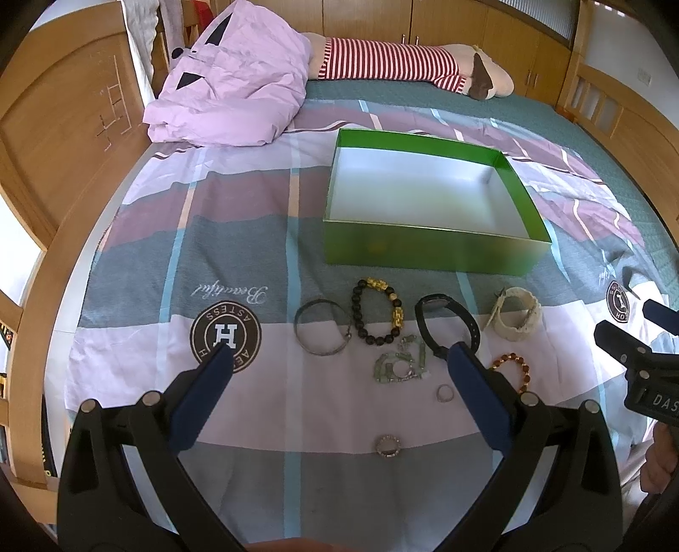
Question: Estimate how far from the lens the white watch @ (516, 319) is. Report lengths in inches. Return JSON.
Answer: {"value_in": 10.2}

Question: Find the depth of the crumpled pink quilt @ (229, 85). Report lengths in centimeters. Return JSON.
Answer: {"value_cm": 42.4}

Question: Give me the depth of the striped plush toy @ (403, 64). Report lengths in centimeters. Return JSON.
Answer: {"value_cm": 70.6}

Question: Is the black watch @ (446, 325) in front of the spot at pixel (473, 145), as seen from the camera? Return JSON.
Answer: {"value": true}

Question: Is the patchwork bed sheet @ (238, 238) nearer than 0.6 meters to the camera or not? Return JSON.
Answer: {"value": true}

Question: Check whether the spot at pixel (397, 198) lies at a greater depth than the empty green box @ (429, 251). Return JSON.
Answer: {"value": true}

